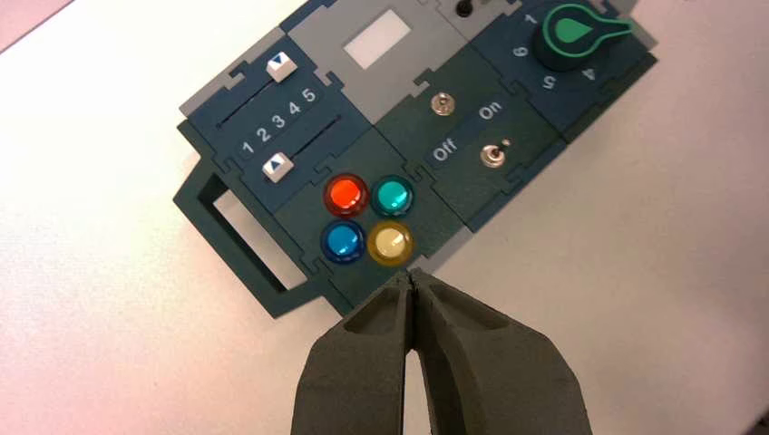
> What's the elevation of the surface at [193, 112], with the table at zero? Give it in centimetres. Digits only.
8.7
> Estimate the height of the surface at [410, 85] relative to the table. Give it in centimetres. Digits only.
8.7
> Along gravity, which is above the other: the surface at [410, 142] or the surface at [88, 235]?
surface at [410, 142]
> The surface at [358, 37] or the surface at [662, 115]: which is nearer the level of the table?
surface at [662, 115]
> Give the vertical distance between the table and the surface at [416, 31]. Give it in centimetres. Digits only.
8.7
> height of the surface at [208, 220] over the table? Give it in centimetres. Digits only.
8.8
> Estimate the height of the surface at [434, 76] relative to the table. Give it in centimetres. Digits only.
8.7
